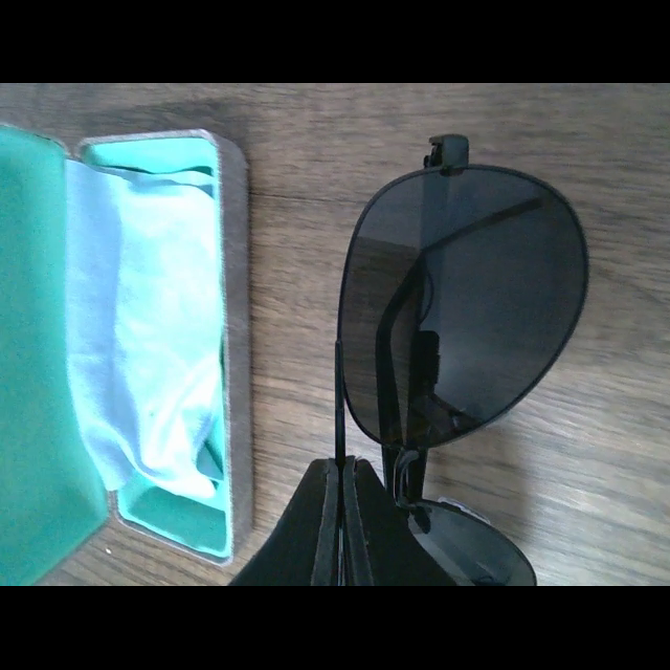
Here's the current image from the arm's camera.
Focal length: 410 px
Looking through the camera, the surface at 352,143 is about 12 cm away.
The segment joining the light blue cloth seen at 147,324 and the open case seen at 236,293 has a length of 5 cm.
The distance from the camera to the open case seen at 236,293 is 14 cm.
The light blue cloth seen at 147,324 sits 16 cm from the camera.
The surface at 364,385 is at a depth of 11 cm.
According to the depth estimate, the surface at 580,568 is 12 cm from the camera.
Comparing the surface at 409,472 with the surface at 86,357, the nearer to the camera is the surface at 409,472.
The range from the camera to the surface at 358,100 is 12 cm.
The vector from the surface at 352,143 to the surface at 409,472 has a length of 10 cm.
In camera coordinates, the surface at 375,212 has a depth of 10 cm.
